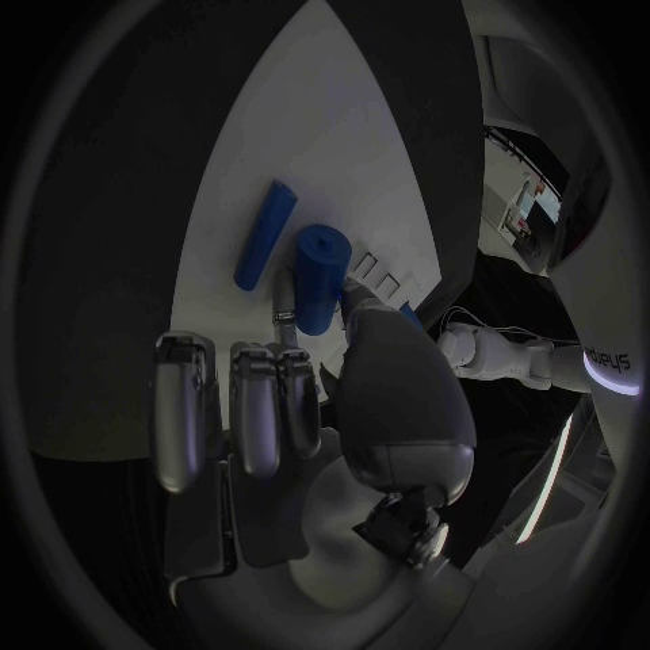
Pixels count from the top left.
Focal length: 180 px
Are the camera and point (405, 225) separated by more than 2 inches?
yep
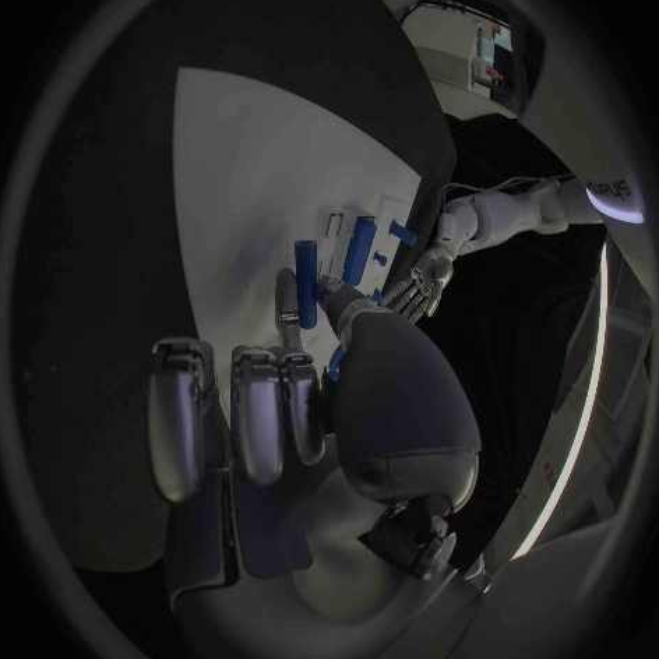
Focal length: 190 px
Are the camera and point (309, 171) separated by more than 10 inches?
nope
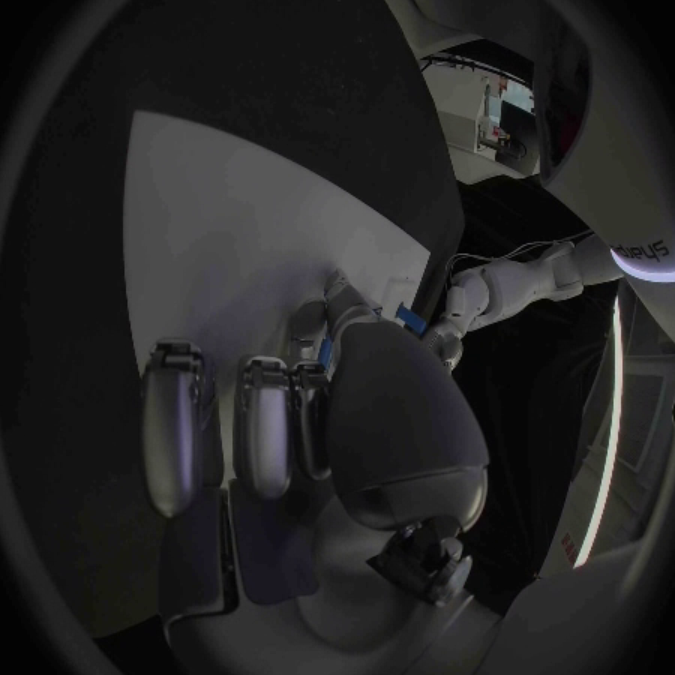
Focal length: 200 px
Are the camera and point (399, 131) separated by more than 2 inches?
yep
